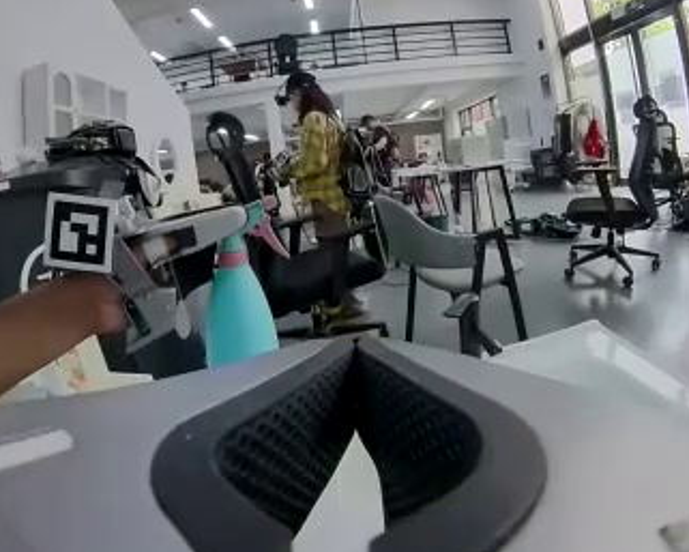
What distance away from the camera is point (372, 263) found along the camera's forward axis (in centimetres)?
149.3

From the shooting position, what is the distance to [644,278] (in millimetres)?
1658

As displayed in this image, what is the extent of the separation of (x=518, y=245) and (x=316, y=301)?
2244 millimetres

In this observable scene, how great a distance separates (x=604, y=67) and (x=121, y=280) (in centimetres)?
614.3

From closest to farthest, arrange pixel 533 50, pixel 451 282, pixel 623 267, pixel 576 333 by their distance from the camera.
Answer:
pixel 576 333 → pixel 451 282 → pixel 623 267 → pixel 533 50

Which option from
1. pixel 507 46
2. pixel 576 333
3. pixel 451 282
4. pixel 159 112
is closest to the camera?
pixel 576 333

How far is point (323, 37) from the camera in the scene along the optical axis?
541.0cm

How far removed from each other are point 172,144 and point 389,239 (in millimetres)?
3461

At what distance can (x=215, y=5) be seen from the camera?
559.6 cm

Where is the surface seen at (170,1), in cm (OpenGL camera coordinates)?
(-408.4, 573.3, -501.5)

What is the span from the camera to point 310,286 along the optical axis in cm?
131.5

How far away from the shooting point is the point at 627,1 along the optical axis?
2459mm

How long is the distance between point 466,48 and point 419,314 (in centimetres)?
617.9

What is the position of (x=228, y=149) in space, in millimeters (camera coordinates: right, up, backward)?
(-446, 456, -1125)

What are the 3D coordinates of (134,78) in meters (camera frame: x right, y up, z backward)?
(-2.242, 1.868, -2.607)

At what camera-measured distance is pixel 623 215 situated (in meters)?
1.570

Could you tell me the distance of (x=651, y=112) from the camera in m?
1.310

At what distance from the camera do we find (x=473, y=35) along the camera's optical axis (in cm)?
516.5

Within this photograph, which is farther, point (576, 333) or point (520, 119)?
point (520, 119)

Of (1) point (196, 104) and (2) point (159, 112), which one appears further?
(1) point (196, 104)

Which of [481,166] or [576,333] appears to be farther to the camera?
[481,166]

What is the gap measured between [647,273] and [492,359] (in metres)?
1.927

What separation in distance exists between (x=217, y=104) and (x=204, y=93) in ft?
1.097
